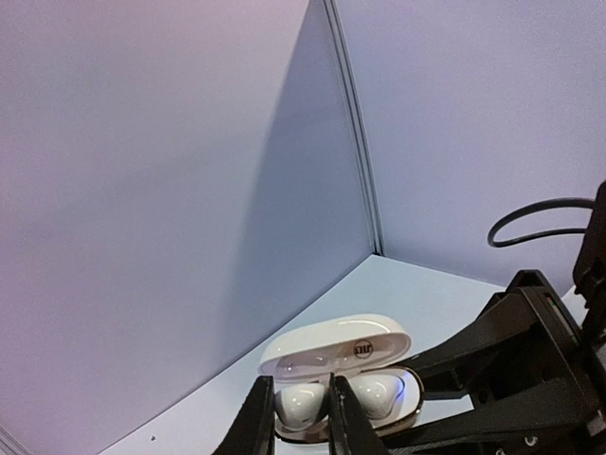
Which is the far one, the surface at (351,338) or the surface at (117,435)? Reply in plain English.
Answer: Farther: the surface at (117,435)
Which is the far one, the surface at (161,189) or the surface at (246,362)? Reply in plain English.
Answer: Farther: the surface at (246,362)
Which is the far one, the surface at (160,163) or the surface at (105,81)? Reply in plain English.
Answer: Farther: the surface at (160,163)
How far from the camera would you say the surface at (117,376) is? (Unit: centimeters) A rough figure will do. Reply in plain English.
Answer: 56 cm or so.
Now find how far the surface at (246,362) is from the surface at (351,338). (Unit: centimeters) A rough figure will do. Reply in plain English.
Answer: Straight line: 74 cm.
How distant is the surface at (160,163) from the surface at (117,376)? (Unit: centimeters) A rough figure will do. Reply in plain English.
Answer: ~46 cm
